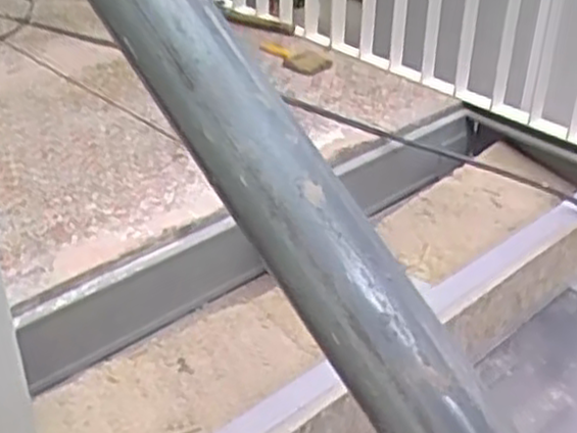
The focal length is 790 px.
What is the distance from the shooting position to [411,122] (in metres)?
1.570

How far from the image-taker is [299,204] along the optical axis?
1.025 feet

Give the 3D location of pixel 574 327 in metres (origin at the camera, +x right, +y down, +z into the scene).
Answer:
(0.483, 0.187, 1.323)

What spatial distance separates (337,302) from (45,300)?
90.9 centimetres

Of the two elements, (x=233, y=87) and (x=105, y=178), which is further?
(x=105, y=178)

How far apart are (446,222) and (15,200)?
2.497 ft

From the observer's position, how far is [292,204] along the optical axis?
0.312 meters

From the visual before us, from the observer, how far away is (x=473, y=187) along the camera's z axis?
152.9 centimetres

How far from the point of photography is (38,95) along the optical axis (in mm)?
1579

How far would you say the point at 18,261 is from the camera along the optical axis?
1191 mm

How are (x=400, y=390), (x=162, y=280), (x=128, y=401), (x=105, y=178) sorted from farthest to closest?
(x=105, y=178) > (x=162, y=280) > (x=128, y=401) > (x=400, y=390)

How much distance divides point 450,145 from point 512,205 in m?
0.199

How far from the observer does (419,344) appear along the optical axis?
0.303m

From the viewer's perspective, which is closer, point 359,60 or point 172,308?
point 172,308

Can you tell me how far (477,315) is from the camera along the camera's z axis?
1204 mm

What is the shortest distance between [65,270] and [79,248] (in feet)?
0.176

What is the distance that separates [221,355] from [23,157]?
1.783 feet

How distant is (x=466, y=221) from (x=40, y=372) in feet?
2.591

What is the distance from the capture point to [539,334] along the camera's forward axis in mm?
1314

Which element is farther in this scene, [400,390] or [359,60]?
[359,60]

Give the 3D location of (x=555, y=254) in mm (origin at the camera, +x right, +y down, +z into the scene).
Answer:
(452, 65, 1329)

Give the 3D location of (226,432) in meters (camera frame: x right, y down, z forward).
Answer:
(-0.076, 0.262, 0.964)

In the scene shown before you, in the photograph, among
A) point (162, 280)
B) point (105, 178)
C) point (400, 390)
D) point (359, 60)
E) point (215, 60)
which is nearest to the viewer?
point (400, 390)
